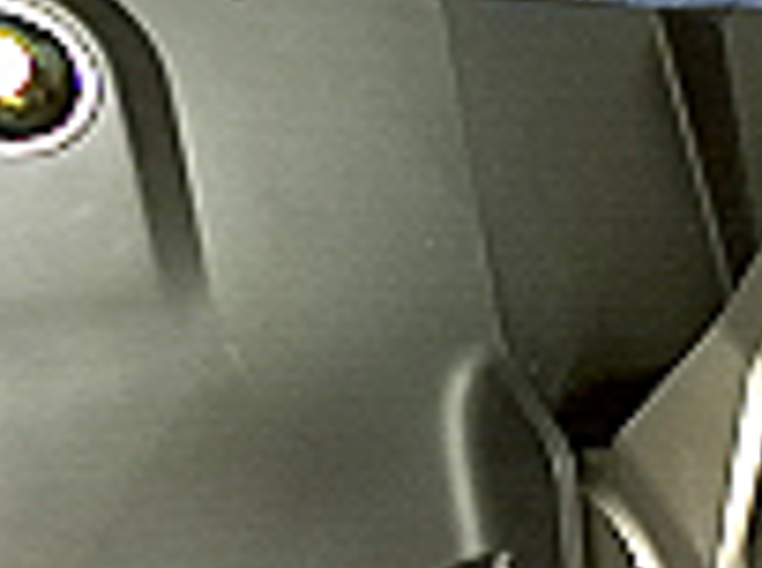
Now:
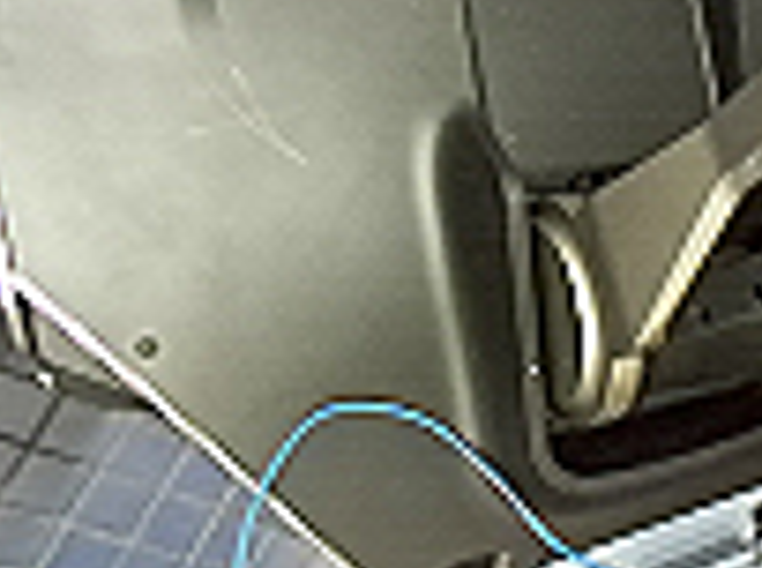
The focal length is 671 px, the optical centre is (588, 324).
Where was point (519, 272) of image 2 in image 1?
[575, 557]
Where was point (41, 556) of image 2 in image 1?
out of view
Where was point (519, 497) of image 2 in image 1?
out of view
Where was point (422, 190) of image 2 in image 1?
[448, 458]
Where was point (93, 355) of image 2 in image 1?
out of view
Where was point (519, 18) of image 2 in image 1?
[532, 229]
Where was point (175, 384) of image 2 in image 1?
out of view
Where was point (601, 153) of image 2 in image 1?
[624, 364]
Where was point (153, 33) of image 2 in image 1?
[118, 326]
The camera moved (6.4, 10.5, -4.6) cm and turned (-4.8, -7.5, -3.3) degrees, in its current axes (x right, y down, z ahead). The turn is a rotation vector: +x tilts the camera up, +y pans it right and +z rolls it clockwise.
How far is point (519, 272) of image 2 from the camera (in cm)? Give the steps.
Same point in image 1: (575, 557)
Lens distortion: small
Without the rotation = (575, 557) rotated by (4.8, 7.5, 3.3) degrees = (651, 498)
Shift in y = 498 − 272 = 226 px
Pixels from centre = 498 − 324 = 174 px
Depth = (focal length × move down − pixels from centre × move ahead) ÷ shift = (671 × 10.5 − 174 × (-4.6)) ÷ 226 = (7045.5 − (-800.4)) ÷ 226 = 7845.9 ÷ 226 = 34.7 cm
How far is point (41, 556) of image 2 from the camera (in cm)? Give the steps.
Same point in image 1: out of view, so can't triangulate
Depth by eye ≈ 57.7 cm
